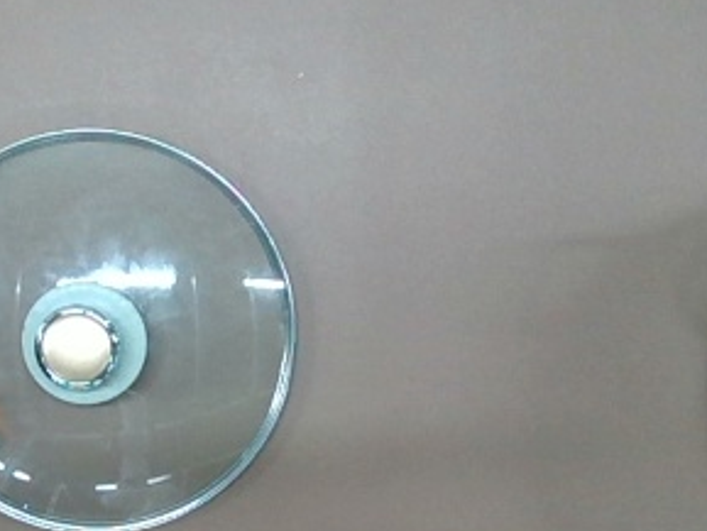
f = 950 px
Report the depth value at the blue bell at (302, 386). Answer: This image doesn't seem to have a blue bell in it.
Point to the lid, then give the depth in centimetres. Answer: (94, 334), 49.4 cm
